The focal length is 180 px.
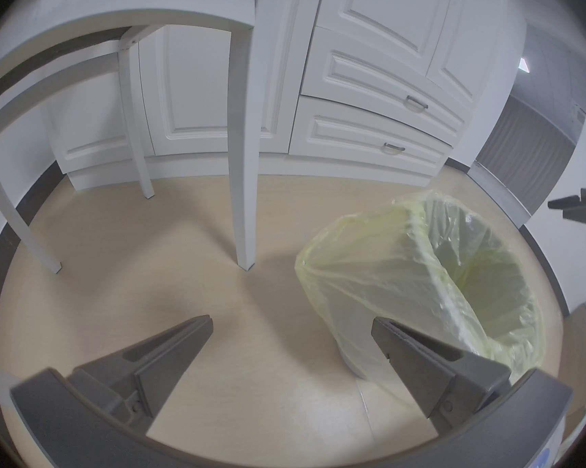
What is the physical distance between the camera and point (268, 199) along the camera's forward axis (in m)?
0.493

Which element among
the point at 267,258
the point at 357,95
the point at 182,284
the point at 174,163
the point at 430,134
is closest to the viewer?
the point at 182,284

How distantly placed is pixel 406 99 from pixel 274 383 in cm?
80.0

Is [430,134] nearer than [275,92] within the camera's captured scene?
No

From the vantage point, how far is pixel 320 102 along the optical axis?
0.414 m

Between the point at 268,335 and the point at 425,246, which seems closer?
the point at 425,246

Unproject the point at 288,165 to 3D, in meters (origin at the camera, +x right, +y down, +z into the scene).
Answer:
(-0.013, -0.228, 0.567)

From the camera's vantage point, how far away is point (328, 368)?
0.800 feet

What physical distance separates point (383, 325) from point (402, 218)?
9.3 cm

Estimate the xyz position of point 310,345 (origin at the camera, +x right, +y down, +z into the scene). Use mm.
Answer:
(29, 187, 265)

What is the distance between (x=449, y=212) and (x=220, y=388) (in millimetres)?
402

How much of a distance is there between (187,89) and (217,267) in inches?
16.86

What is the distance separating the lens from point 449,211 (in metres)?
0.182

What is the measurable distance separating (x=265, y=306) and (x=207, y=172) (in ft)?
1.480

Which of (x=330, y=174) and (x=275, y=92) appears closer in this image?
(x=275, y=92)

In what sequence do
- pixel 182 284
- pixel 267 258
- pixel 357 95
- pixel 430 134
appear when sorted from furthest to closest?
pixel 430 134 → pixel 357 95 → pixel 267 258 → pixel 182 284

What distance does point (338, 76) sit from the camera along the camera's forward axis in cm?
36.2

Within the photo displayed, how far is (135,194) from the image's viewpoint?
0.413 m

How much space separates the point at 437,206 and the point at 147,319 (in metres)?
0.466

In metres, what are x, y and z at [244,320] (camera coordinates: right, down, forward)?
(-0.081, 0.146, 0.273)

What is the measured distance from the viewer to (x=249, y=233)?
26.2cm

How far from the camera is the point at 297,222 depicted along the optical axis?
452 mm

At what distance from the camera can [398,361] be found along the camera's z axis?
0.209 feet
